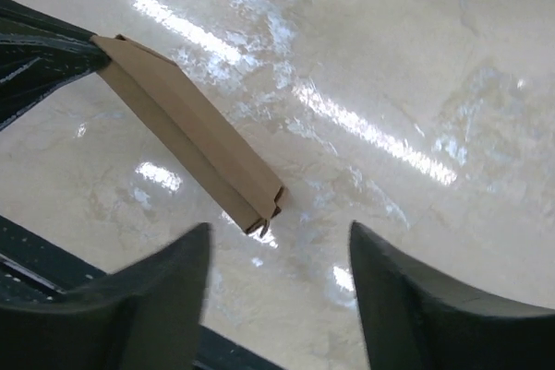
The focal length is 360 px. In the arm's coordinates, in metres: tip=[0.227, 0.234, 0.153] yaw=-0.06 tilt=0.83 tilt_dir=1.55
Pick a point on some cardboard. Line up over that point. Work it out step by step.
Cardboard: at (147, 79)
Where the gripper would land: (288, 200)
Error right in the picture ≈ -0.074 m
Error up in the picture ≈ 0.073 m
Picture right, in the arm's axes = (cos(yaw), sin(yaw)) = (cos(-0.06), sin(-0.06)) = (0.998, -0.060)
Picture up, in the arm's axes = (-sin(yaw), cos(yaw)) = (0.060, 0.998)
Move = error right × picture right + error up × picture up = -0.074 × (0.998, -0.060) + 0.073 × (0.060, 0.998) = (-0.069, 0.077) m
Target = tip + move = (0.227, 0.234) + (-0.069, 0.077) = (0.158, 0.311) m
Length of the move = √((-0.069)² + 0.077²) = 0.103 m
Lined up to begin with (within 0.02 m)? 0.103 ≥ 0.02, so no
